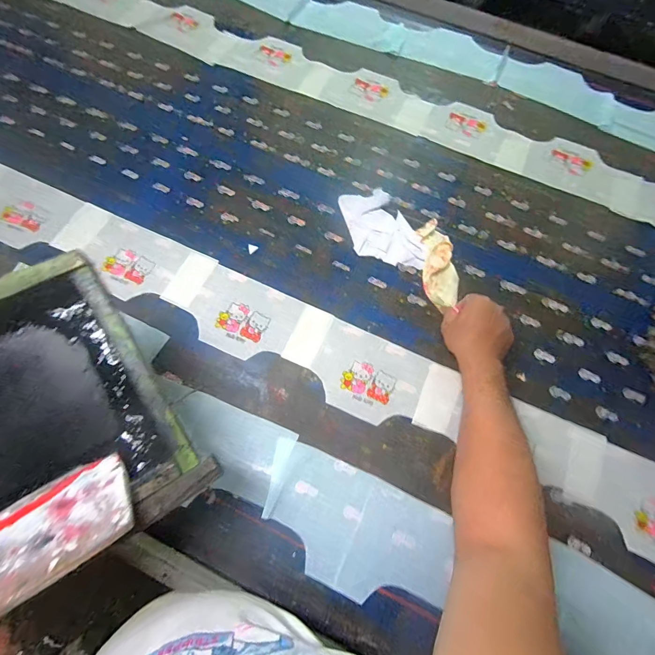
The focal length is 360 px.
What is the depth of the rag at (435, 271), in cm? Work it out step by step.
Opposite edges: (432, 219), (444, 313)
True span ≈ 17.0 cm
Apparent span = √((444 − 432)² + (313 − 219)²) = 95 px
Distance = focal length × true span / apparent span = 360 × 17.0 / 95 = 64.4 cm
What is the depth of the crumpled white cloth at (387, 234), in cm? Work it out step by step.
Opposite edges: (338, 198), (421, 269)
True span ≈ 20.3 cm
Apparent span = √((421 − 338)² + (269 − 198)²) = 109 px
Distance = focal length × true span / apparent span = 360 × 20.3 / 109 = 67.0 cm
